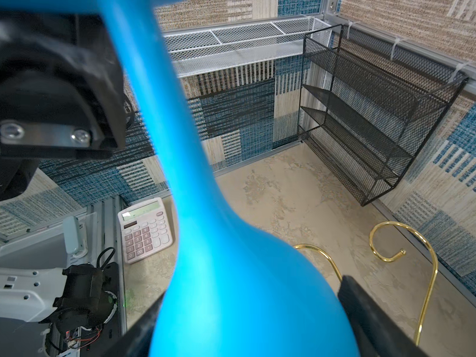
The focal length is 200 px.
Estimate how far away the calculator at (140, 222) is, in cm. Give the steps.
Actual span ≈ 15.1 cm
Endpoints: (134, 204), (151, 254)
Apparent span = √((151 - 134)² + (254 - 204)²) = 53 px
Distance = focal length · actual span / apparent span = 200 · 15.1 / 53 = 57.0 cm
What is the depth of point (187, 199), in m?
0.051
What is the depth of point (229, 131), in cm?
70.7
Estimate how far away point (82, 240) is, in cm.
53.3
